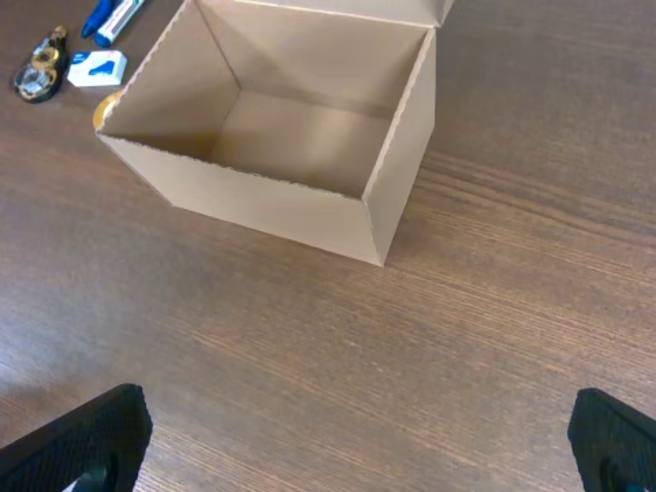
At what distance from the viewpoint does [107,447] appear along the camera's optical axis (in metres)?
0.084

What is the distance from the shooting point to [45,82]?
47.3 cm

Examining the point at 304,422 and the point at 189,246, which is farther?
the point at 189,246

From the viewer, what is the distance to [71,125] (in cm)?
45.7

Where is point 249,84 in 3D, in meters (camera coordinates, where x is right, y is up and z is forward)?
(-0.073, 0.152, 0.420)

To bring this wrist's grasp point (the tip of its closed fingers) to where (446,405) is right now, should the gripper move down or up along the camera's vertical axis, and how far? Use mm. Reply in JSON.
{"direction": "down", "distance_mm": 70}

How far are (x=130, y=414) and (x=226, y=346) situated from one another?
0.248 m

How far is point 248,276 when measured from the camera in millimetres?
352

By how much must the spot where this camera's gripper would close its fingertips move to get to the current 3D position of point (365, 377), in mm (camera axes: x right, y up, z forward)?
(19, -56, 208)

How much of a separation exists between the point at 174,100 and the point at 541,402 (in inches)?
13.43

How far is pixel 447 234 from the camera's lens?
12.96 inches

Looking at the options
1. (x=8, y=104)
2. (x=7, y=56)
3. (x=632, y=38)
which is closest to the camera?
(x=632, y=38)

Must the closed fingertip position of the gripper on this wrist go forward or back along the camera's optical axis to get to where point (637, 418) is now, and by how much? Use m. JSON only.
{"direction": "back", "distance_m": 0.022}

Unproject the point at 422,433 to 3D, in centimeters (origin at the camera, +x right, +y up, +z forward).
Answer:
(6.2, -12.1, 28.2)

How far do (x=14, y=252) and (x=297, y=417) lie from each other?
299mm

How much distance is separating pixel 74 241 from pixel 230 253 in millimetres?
147

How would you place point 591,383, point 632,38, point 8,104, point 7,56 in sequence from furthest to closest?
point 7,56, point 8,104, point 632,38, point 591,383

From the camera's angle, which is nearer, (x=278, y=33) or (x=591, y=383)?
(x=591, y=383)

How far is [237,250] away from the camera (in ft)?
1.190

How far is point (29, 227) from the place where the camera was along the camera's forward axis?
1.370ft

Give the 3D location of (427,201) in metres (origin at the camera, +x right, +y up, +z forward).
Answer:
(0.078, 0.035, 0.343)

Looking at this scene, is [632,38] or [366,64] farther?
[632,38]

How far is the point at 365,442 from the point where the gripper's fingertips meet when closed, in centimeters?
21.5

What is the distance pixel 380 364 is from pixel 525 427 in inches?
3.93

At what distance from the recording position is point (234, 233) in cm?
37.0

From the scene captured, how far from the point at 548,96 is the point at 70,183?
0.434m

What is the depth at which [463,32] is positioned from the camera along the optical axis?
0.400m
